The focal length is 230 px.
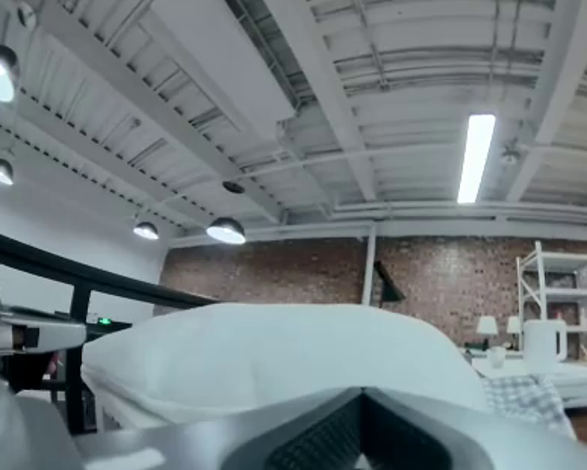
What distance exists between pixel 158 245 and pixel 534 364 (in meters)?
7.210

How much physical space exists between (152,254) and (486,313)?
7.241 metres

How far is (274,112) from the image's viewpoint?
2094mm

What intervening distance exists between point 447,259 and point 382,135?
1855mm

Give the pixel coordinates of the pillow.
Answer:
(271, 342)

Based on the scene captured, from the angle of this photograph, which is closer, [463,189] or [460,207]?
[463,189]

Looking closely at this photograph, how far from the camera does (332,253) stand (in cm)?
366.7

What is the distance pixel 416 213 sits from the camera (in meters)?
2.847

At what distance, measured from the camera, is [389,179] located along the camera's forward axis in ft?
9.784

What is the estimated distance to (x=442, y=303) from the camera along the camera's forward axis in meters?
2.435

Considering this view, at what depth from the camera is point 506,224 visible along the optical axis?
7.623ft

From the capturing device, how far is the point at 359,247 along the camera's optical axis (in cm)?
345.7

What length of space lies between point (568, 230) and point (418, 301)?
2538 mm

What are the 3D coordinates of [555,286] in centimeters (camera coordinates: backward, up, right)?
(-163.8, -51.5, 332.9)

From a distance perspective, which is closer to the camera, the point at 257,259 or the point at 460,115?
the point at 460,115

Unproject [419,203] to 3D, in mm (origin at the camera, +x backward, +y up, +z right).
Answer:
(-2688, 471, 1608)

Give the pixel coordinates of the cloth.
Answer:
(530, 393)

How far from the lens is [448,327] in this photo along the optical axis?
226.3 cm

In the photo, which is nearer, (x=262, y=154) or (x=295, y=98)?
(x=295, y=98)
